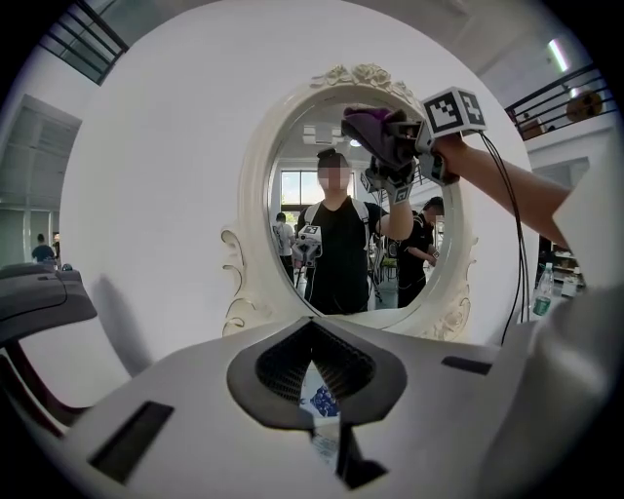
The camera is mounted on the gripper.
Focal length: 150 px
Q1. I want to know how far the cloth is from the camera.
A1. Roughly 0.234m.

